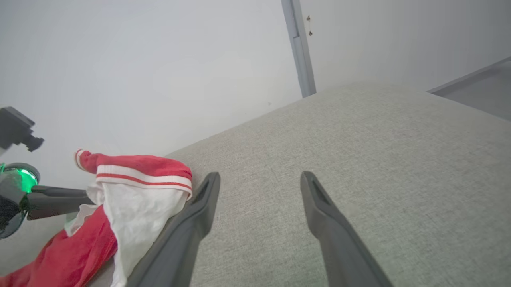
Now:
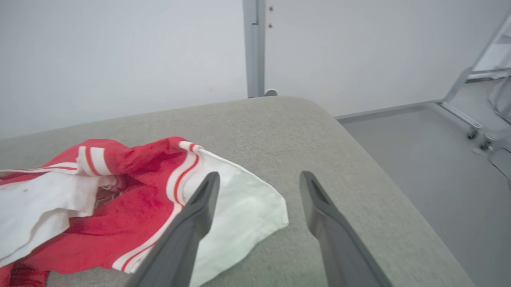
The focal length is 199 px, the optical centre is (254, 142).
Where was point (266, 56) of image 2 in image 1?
[312, 61]
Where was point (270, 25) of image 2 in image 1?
[310, 33]
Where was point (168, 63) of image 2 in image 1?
[230, 89]
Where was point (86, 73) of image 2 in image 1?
[169, 113]
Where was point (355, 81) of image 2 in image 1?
[410, 62]
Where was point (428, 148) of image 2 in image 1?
out of view
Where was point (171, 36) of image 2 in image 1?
[230, 65]
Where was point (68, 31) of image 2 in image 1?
[155, 81]
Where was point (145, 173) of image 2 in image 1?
moved
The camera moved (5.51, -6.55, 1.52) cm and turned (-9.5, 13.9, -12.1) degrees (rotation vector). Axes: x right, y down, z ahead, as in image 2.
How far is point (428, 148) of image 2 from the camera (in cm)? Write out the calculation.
In image 1: out of view, so can't triangulate
Depth by eye ≈ 80.6 cm
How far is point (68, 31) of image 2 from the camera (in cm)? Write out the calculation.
In image 1: (155, 81)
Lens distortion: too large to triangulate
Depth by eye ≈ 36.8 cm
